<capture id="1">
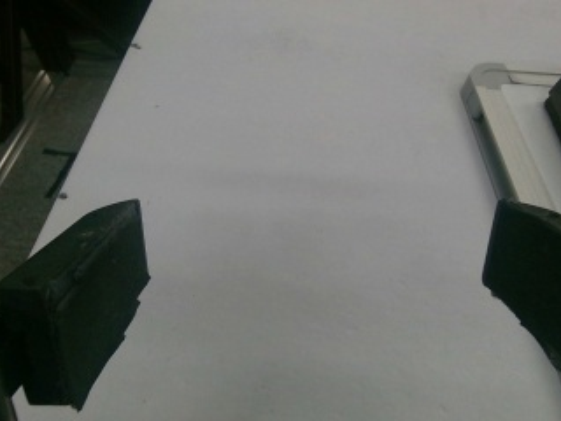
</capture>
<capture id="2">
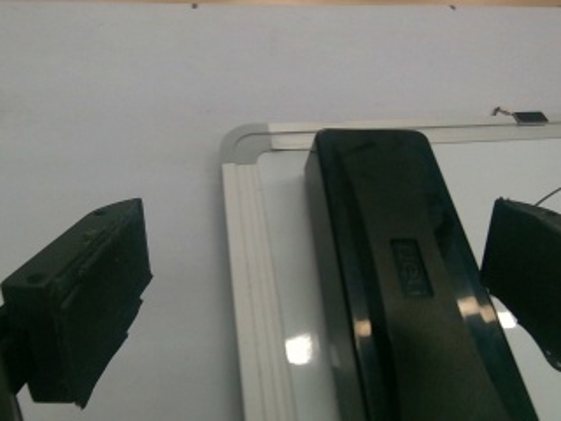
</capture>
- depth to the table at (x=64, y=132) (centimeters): 19
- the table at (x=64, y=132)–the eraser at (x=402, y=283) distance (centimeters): 18
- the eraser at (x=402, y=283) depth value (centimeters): 12
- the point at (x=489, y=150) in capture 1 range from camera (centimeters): 20
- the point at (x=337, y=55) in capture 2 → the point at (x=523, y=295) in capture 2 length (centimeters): 20
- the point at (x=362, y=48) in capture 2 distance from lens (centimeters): 26
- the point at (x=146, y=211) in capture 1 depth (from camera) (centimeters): 17
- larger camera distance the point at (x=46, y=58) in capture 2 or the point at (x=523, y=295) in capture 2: point at (x=46, y=58) in capture 2
